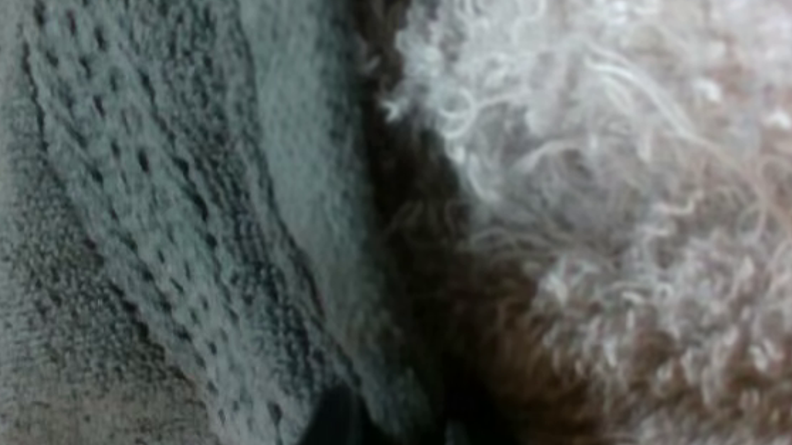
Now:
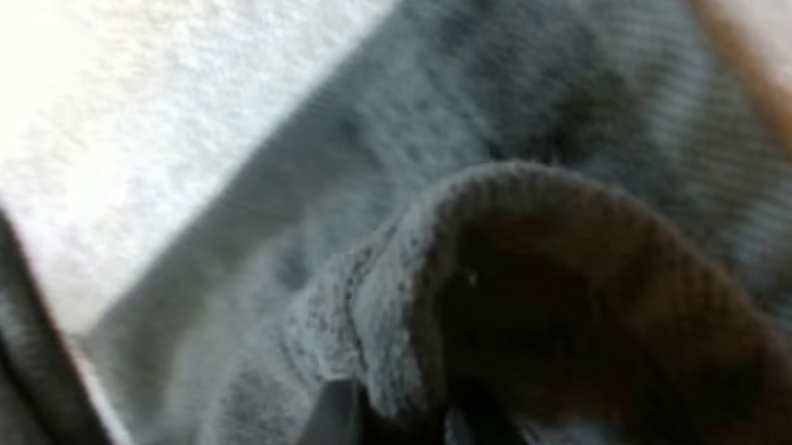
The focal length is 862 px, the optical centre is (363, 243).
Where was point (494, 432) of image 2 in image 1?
on the gripper
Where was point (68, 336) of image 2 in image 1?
out of view
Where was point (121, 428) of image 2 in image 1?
out of view
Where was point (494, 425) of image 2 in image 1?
on the gripper
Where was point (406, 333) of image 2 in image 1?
moved
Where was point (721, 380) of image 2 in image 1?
out of view
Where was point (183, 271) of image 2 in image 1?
out of view
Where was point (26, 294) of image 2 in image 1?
out of view
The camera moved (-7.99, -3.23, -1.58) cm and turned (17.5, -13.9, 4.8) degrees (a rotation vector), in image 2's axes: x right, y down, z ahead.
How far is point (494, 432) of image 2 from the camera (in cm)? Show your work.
In image 1: it moves with the camera, so can't triangulate
Estimated depth ≈ 9.3 cm
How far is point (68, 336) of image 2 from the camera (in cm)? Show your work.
In image 1: out of view, so can't triangulate
Estimated depth ≈ 37.1 cm
